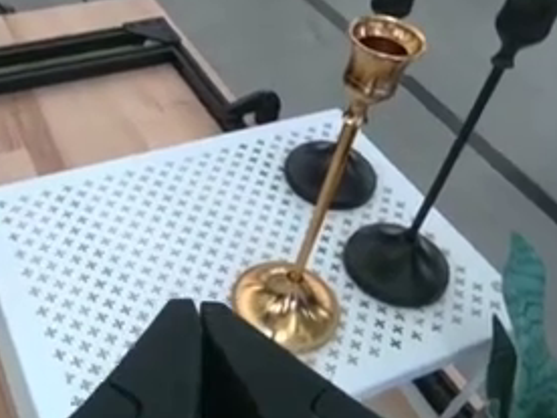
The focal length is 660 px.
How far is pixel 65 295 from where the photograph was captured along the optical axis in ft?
1.271

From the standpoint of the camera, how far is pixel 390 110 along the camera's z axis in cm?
245.4

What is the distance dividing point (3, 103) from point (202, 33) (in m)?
1.941

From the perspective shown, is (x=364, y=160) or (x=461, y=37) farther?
(x=461, y=37)

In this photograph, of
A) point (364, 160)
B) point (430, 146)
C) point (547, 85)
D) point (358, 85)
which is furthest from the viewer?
point (547, 85)

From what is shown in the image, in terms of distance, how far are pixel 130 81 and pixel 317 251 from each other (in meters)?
0.453

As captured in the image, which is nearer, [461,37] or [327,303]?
[327,303]

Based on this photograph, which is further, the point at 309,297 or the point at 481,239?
the point at 481,239

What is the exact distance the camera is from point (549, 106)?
8.748 ft

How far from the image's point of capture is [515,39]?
334 millimetres

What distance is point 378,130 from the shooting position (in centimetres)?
235.9

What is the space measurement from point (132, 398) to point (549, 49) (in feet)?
10.413

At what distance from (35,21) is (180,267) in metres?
0.595

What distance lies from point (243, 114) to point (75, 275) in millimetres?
420

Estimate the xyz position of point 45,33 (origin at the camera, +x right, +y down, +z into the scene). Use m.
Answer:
(-0.312, -0.238, 0.847)

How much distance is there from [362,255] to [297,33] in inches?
93.85

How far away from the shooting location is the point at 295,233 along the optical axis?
46.9 centimetres

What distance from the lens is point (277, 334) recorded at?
0.398 m

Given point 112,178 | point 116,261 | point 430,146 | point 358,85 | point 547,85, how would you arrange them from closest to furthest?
point 358,85 < point 116,261 < point 112,178 < point 430,146 < point 547,85

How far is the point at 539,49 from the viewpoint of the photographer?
2959 millimetres

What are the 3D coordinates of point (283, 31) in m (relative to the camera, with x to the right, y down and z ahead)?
(0.008, -0.712, 2.714)

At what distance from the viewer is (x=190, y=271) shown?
1.387ft

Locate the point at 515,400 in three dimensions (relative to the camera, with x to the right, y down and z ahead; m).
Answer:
(0.126, 0.105, 0.393)
